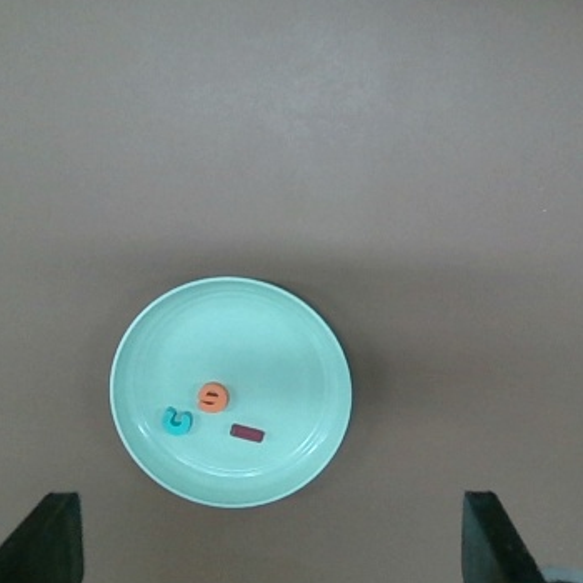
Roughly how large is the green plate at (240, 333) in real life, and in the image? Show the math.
Real size ≈ 19.6 cm
Opposite edges: (110, 392), (350, 392)
Apparent size = 350 − 110 = 240 px
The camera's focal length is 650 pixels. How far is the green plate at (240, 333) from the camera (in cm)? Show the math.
Depth = focal length × real size ÷ apparent size = 650 × 19.6 ÷ 240 = 53.1 cm
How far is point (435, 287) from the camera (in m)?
0.539
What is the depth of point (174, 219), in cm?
53.0
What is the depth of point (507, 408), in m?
0.555
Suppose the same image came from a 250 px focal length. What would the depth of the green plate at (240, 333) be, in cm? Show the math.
Depth = focal length × real size ÷ apparent size = 250 × 19.6 ÷ 240 = 20.4 cm
